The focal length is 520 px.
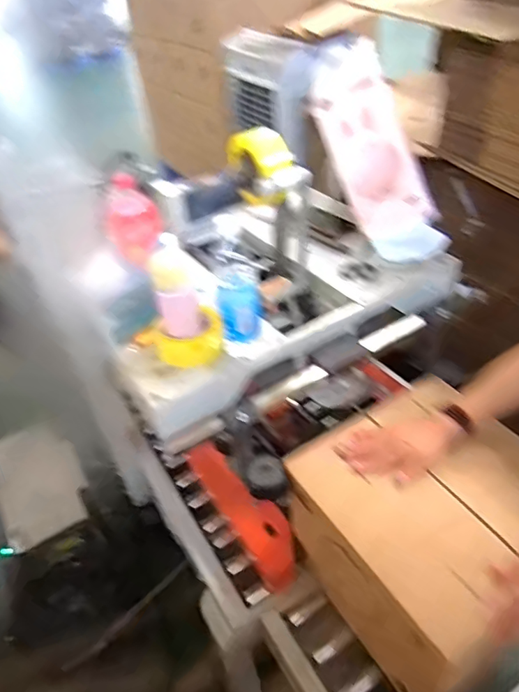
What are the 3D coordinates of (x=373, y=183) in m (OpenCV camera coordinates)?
(0.234, -0.333, 1.062)

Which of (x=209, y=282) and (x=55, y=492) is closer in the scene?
(x=209, y=282)

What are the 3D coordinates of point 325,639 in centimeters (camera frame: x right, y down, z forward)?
(11.6, 51.7, 91.2)

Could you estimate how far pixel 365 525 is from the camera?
0.816 meters

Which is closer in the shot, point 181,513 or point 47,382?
point 181,513

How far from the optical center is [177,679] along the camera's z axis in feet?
4.356

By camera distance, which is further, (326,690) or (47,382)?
(47,382)

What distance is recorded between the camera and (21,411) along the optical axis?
6.702 ft

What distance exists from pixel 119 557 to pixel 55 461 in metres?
0.438

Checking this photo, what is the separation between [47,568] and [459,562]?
0.818 meters

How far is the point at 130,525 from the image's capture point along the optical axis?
4.975 ft

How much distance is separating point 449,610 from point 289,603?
346mm

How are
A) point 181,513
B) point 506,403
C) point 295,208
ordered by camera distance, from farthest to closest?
point 181,513
point 295,208
point 506,403

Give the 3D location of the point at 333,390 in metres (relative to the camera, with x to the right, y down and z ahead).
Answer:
(0.144, 0.088, 1.015)

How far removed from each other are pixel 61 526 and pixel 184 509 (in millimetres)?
260

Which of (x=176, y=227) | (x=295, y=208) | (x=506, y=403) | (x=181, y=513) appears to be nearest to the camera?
(x=506, y=403)

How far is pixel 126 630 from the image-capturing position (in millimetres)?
1399

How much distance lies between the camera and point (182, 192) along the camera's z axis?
1.259 meters

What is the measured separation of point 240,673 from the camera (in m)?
1.037

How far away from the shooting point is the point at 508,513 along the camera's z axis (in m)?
0.767

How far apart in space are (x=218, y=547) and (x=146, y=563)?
518 mm

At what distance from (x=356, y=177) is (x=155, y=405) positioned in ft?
2.069

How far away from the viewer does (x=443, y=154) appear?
4.764 feet
